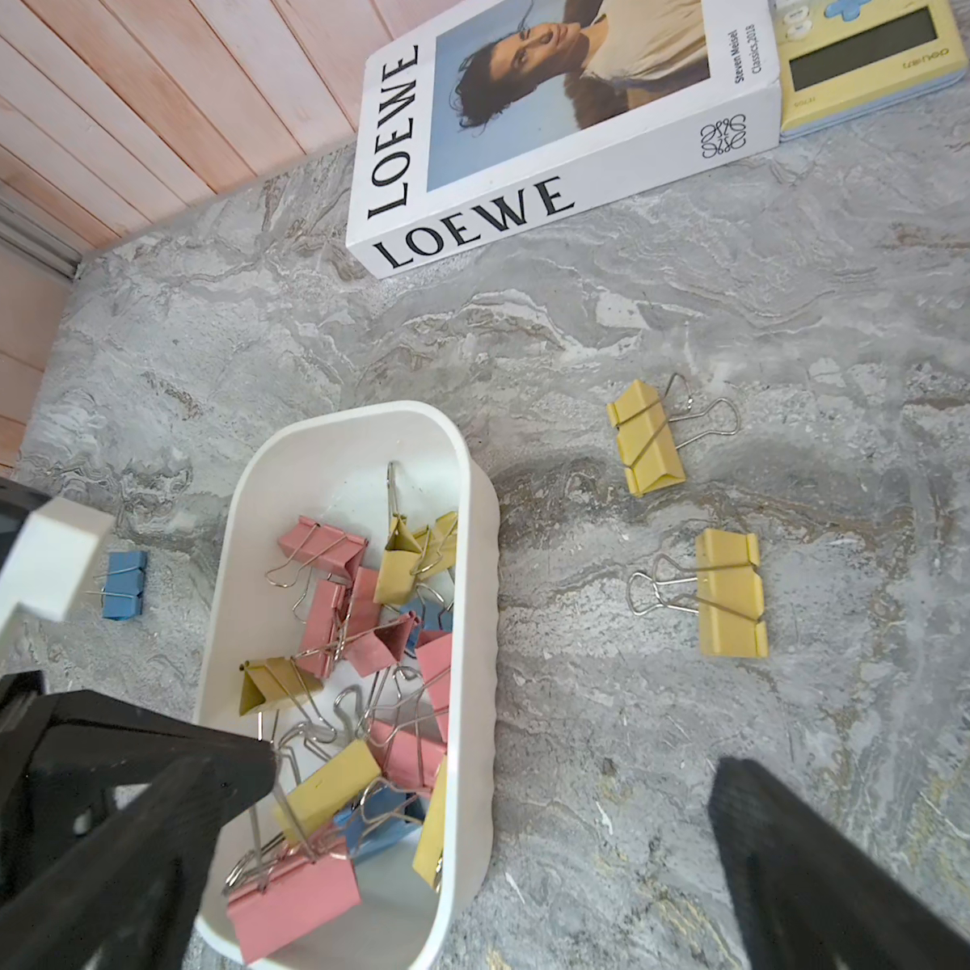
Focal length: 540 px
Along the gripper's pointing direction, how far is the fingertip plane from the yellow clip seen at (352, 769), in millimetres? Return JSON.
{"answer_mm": 125}
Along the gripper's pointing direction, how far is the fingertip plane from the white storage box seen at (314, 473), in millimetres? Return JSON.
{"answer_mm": 255}
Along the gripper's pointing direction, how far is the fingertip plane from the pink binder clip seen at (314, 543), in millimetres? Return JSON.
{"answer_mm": 225}
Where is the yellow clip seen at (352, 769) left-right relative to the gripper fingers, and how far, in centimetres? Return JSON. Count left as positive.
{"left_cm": 6.2}
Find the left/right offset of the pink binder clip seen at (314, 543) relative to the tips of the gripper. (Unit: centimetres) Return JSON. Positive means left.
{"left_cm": 9.9}
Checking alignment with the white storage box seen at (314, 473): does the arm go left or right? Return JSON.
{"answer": "left"}
